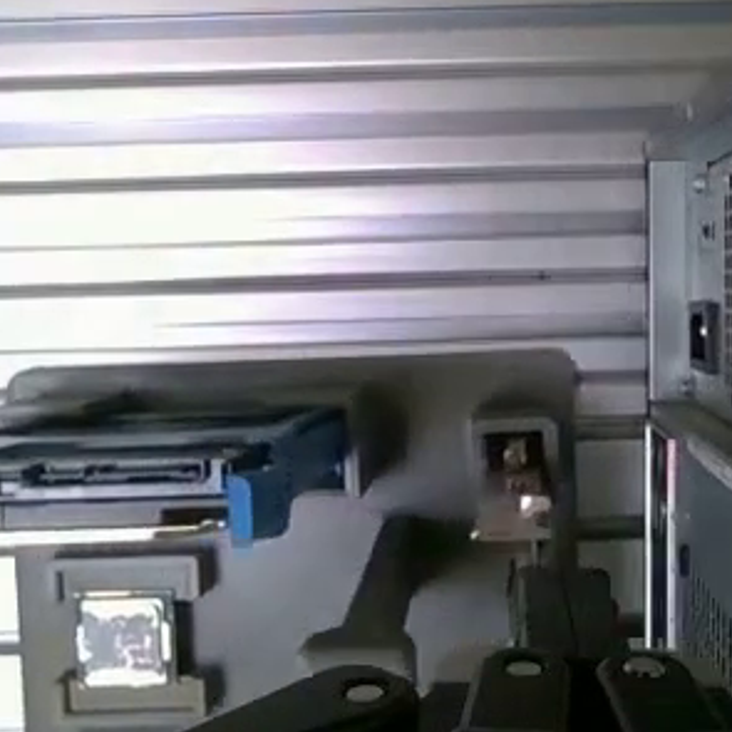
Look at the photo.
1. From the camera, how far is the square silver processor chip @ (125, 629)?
364 millimeters
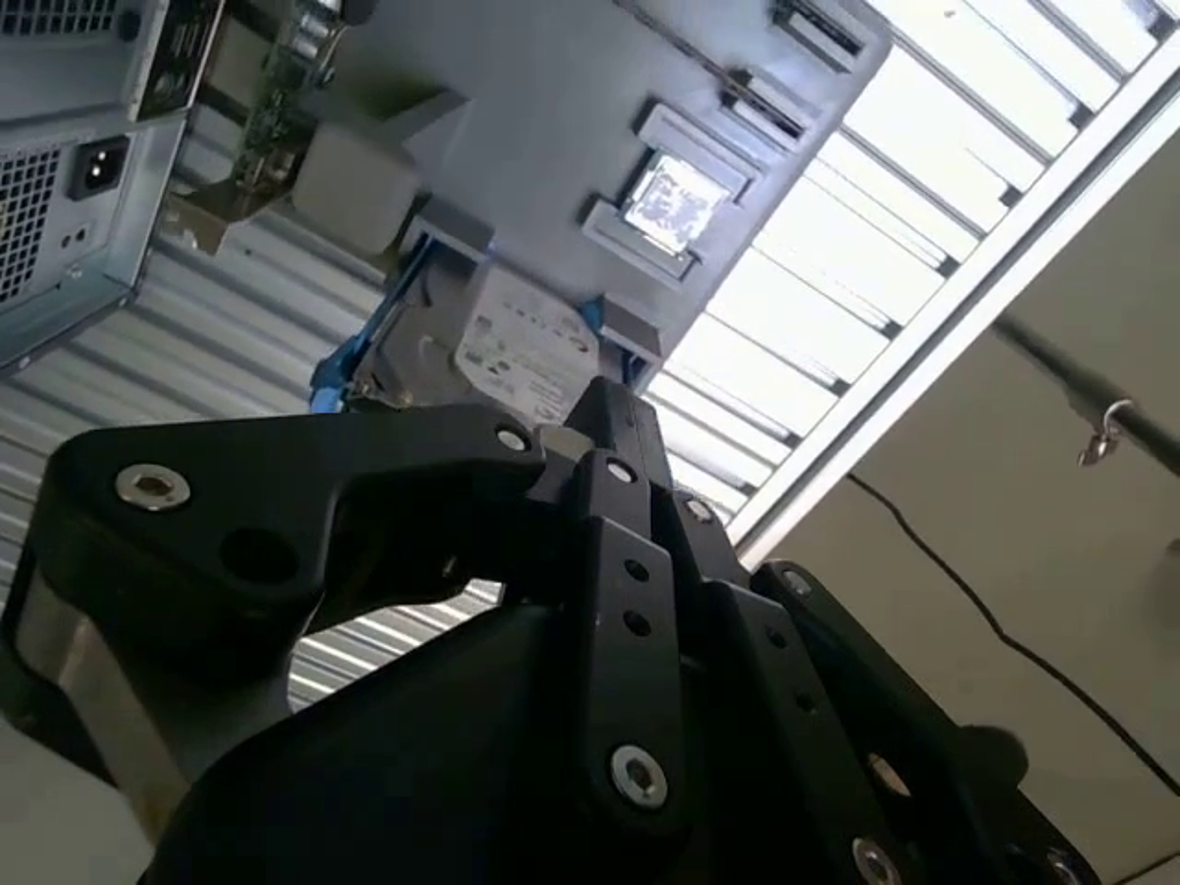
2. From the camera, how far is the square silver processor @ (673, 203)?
324 millimeters
